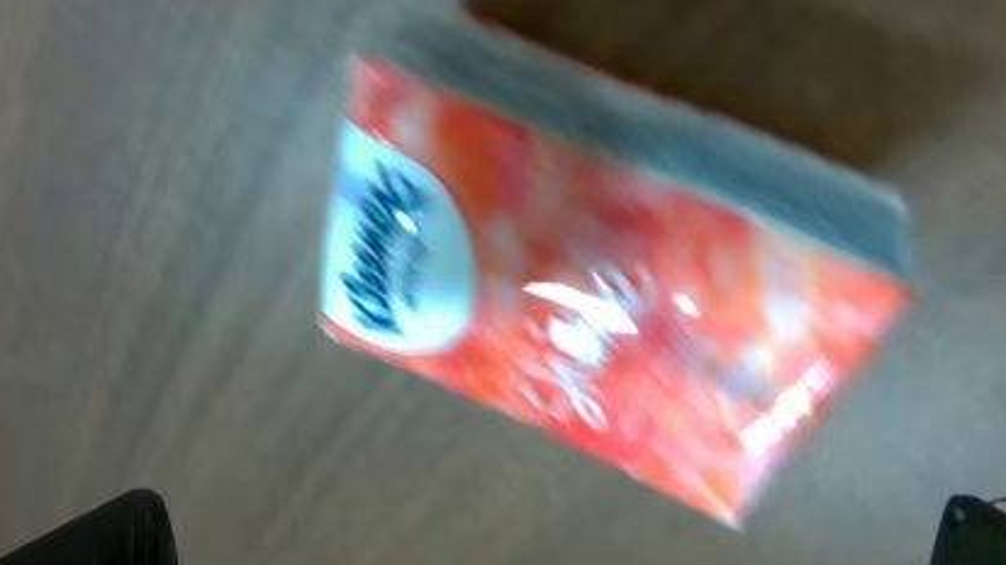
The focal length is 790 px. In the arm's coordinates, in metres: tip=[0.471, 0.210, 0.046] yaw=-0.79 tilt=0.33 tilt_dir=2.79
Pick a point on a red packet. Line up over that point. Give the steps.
Red packet: at (605, 259)
Spot straight below the gripper: (598, 408)
Offset right in the picture ≈ 0.000 m
Offset up in the picture ≈ 0.025 m
Picture right, in the arm's axes = (cos(yaw), sin(yaw)) = (cos(-0.79), sin(-0.79)) = (0.704, -0.710)
Picture up, in the arm's axes = (-sin(yaw), cos(yaw)) = (0.710, 0.704)
Move = offset right × picture right + offset up × picture up = 0.000 × (0.704, -0.710) + 0.025 × (0.710, 0.704) = (0.018, 0.018) m
New position = tip + move = (0.471, 0.210) + (0.018, 0.018) = (0.489, 0.228) m
Length of the move = √(0.018² + 0.018²) = 0.025 m
Lined up before moving (within 0.02 m)? 0.025 ≥ 0.02, so no
